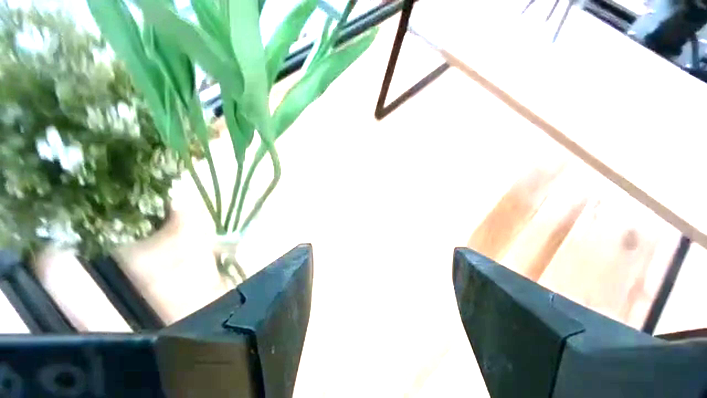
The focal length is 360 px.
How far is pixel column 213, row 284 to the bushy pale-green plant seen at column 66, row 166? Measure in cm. 18.6
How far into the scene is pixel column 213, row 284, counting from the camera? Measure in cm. 35.0
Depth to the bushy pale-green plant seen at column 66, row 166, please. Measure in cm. 19.4
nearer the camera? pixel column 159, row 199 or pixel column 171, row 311 pixel column 159, row 199
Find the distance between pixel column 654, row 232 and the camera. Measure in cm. 45.8
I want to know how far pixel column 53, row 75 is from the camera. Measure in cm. 20.1
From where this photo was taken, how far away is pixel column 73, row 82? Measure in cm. 20.3
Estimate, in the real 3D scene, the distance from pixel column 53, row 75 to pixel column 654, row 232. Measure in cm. 62.5
